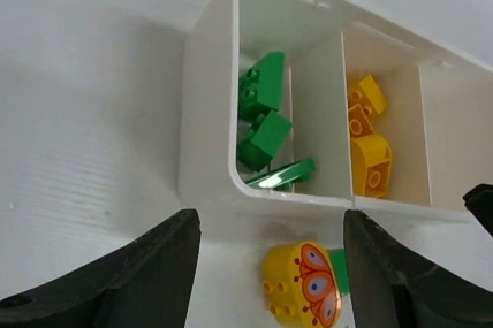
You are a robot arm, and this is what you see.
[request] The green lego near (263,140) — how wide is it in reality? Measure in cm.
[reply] 2.4 cm.
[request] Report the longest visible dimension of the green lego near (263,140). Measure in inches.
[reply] 1.6 in.
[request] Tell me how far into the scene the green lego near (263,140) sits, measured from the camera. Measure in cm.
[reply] 30.0 cm.
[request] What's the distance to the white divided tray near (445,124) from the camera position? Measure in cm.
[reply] 43.6 cm.
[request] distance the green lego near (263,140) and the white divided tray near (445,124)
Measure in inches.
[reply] 8.5 in.
